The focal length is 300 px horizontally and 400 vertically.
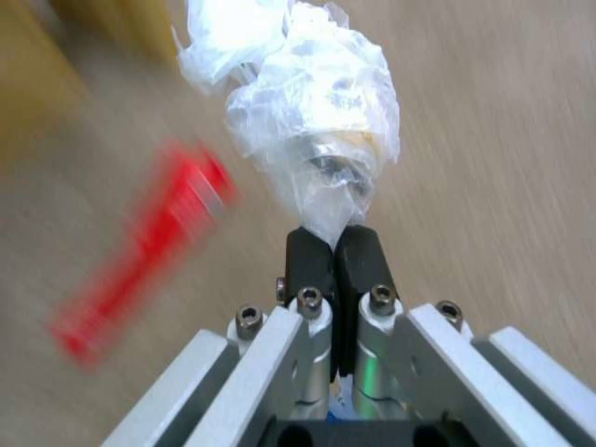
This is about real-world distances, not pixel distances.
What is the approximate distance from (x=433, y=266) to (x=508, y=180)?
0.141 metres

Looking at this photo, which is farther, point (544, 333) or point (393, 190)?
point (393, 190)

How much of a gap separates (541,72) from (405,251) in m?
0.321

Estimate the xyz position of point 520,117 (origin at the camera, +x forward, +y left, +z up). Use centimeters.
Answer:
(42.6, -31.7, 11.2)

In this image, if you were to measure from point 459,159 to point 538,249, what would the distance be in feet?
0.403

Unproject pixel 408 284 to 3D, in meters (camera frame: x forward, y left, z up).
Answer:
(0.351, -0.129, -0.055)

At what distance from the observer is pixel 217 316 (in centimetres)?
33.1

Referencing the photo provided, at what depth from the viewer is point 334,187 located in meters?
0.121

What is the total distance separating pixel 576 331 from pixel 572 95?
0.904ft

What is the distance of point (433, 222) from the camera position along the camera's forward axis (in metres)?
0.379

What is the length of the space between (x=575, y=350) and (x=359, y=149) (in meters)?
0.327

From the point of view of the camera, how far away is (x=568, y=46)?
0.468 meters

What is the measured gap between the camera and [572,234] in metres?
0.343

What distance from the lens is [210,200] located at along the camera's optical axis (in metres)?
0.368

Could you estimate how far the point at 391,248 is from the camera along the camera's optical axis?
373 millimetres

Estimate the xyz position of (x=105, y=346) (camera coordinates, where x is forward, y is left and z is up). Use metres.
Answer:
(0.322, 0.205, -0.100)

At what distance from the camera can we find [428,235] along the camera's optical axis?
37.2 cm

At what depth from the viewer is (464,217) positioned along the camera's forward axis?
0.375 meters

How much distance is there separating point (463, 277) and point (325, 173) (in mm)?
292
